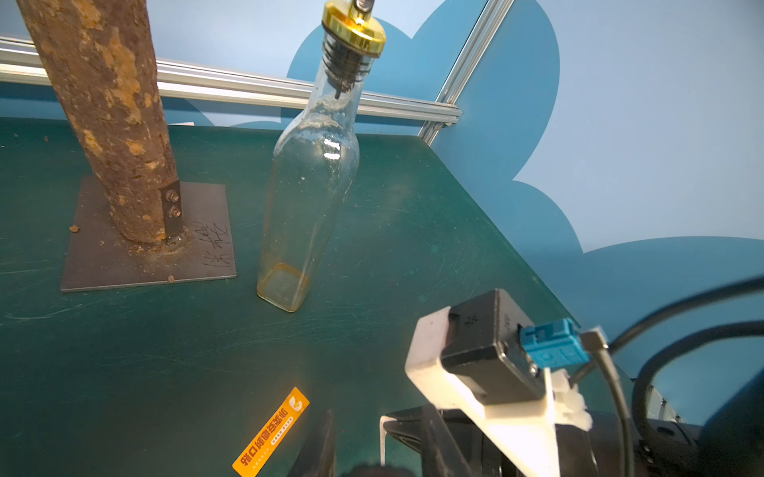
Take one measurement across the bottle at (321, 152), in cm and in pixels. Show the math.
Physical span ~ 5.4 cm
Opposite edges: (279, 138), (357, 165)
Span in the image = sqrt((357 - 279)**2 + (165 - 138)**2) = 83 px
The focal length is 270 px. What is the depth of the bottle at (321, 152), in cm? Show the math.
Distance = focal length * physical span / span in the image = 270 * 5.4 / 83 = 17.6 cm
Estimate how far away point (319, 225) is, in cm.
21.4
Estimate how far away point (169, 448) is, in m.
0.21
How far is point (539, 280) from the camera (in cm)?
56.7
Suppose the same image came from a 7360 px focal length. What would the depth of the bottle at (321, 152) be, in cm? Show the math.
Distance = focal length * physical span / span in the image = 7360 * 5.4 / 83 = 478.8 cm
